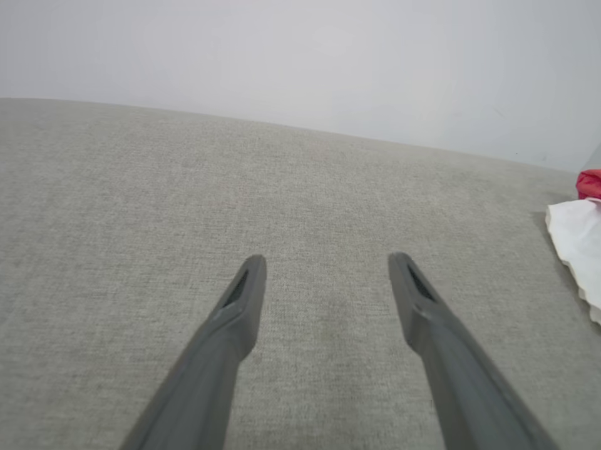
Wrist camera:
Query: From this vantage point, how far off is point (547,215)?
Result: Point (547,215) sits about 24.5 cm away.
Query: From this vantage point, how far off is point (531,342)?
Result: Point (531,342) sits about 16.2 cm away.
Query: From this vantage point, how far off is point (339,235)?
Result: Point (339,235) sits about 20.7 cm away.
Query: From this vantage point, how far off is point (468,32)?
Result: Point (468,32) sits about 41.5 cm away.
